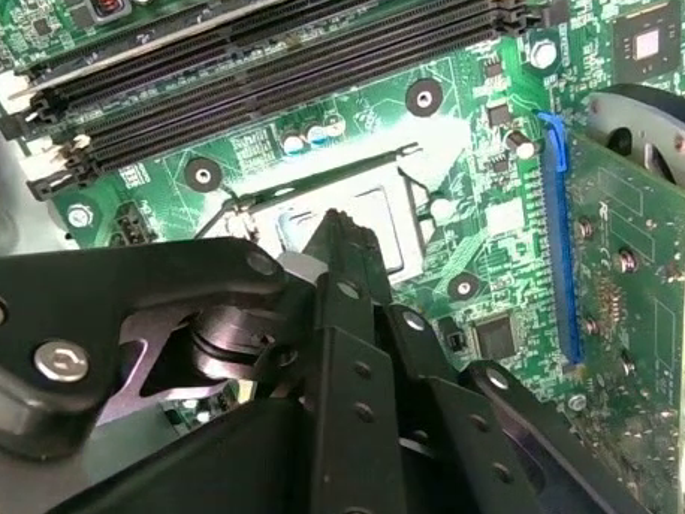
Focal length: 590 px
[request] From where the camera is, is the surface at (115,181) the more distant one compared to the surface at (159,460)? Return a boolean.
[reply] True
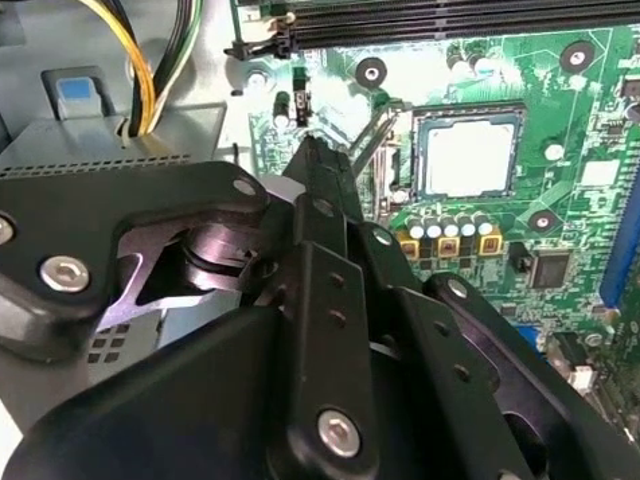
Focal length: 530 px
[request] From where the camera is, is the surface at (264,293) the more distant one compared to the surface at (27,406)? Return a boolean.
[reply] True
